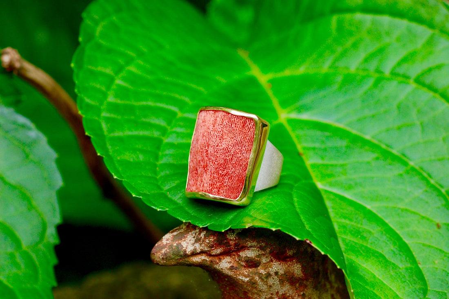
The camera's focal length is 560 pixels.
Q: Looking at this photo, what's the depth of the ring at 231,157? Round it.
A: 14 centimetres
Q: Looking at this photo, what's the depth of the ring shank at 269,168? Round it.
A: 15 centimetres
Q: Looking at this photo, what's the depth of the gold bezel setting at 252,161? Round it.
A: 14 centimetres
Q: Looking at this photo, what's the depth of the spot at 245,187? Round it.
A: 14 centimetres
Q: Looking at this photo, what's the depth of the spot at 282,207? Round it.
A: 14 centimetres
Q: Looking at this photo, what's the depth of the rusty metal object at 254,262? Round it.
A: 15 centimetres
